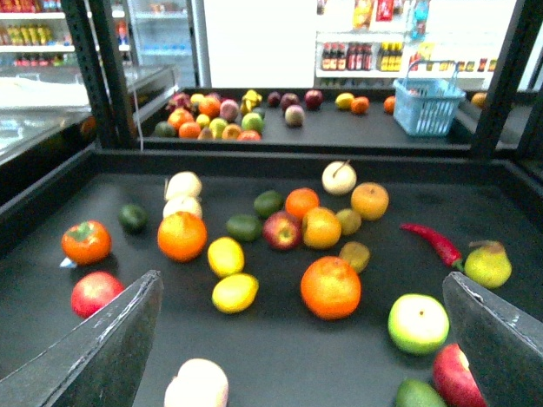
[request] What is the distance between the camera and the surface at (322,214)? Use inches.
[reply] 29.3
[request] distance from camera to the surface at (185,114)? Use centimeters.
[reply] 136.3
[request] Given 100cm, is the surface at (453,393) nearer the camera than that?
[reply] yes
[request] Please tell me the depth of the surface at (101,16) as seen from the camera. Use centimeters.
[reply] 87.1
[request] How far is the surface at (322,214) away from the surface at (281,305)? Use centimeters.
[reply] 22.1
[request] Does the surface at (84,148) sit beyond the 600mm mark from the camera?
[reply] yes
